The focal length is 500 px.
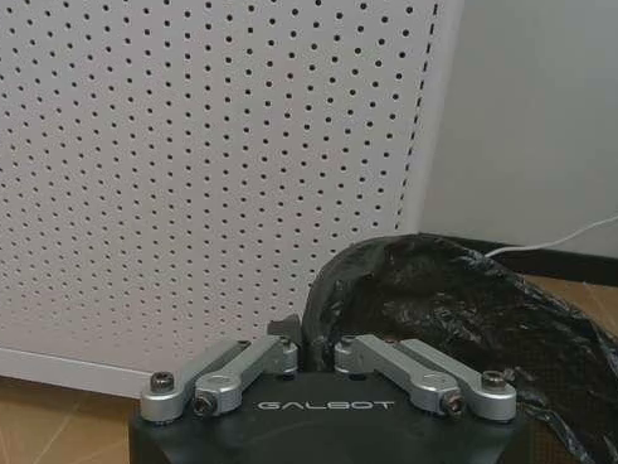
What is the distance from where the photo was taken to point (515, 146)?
0.915 meters

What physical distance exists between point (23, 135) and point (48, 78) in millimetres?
61

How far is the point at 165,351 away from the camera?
518mm

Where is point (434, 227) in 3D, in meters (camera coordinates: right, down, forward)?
(0.253, -0.009, 1.008)

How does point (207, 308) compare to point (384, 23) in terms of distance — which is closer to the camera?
point (384, 23)

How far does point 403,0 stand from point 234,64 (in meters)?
0.135

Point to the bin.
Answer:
(473,323)

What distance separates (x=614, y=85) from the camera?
0.849 metres

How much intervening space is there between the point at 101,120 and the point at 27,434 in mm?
387

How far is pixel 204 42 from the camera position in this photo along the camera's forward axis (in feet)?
1.239

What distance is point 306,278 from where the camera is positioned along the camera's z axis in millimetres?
462

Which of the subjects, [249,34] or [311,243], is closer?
[249,34]

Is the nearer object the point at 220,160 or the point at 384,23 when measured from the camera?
the point at 384,23

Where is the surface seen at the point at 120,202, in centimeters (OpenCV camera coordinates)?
(-17.3, -2.7, 44.5)

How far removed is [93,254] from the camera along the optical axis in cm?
47.3

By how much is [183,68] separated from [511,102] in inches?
26.79

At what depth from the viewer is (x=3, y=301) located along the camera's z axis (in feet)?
1.676

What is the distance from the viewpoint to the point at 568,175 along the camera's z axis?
3.041 feet
